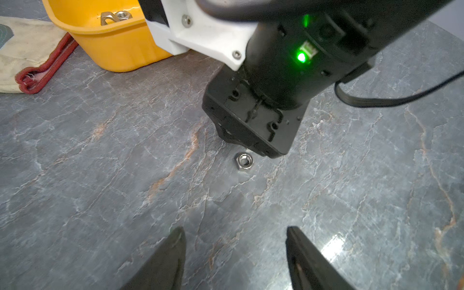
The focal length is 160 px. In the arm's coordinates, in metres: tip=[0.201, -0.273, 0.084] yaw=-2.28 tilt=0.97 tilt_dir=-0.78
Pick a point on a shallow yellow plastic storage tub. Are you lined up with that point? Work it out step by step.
Shallow yellow plastic storage tub: at (119, 45)
Spot straight below the gripper: (227, 236)
Error right in the picture ≈ -0.133 m
Error up in the picture ≈ 0.189 m
Picture right, in the arm's axes = (cos(yaw), sin(yaw)) = (cos(-2.28), sin(-2.28)) = (-0.651, -0.759)
Picture up, in the arm's axes = (-sin(yaw), cos(yaw)) = (0.759, -0.651)
Move = error right · picture right + error up · picture up = -0.133 · (-0.651, -0.759) + 0.189 · (0.759, -0.651) = (0.230, -0.022) m
New position = tip + move = (0.201, -0.273) + (0.230, -0.022) = (0.431, -0.295) m
Distance to move = √(0.230² + (-0.022)²) = 0.231 m
Lined up (within 0.02 m)? 0.231 ≥ 0.02, so no
